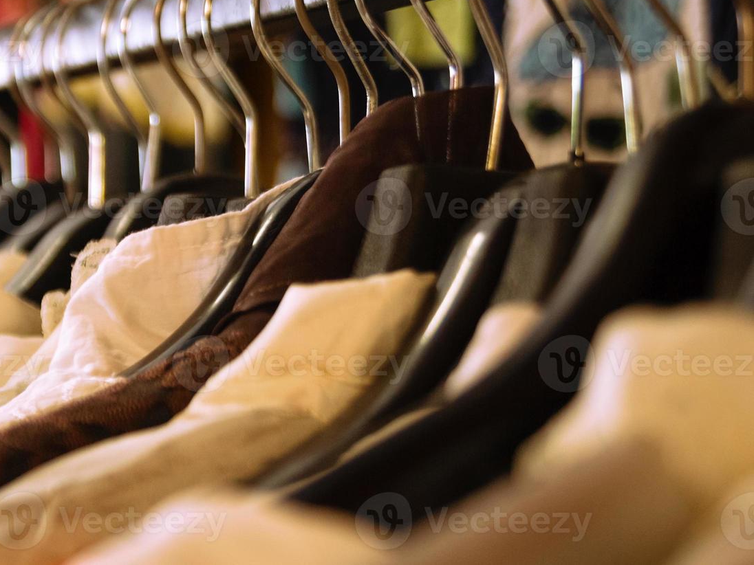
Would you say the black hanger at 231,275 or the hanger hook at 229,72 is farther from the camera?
The hanger hook is the more distant one.
